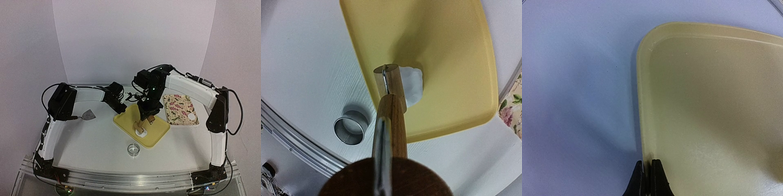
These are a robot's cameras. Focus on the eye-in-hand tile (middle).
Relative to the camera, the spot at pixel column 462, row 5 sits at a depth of 6.7 in.
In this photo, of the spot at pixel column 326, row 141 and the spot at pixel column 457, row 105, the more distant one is the spot at pixel column 326, row 141.
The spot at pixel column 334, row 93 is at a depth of 10.2 in.
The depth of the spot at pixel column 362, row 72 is 9.0 in.
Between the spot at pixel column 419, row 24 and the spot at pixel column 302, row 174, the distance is 21.2 in.
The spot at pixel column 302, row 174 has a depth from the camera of 14.6 in.
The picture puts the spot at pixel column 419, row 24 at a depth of 7.7 in.
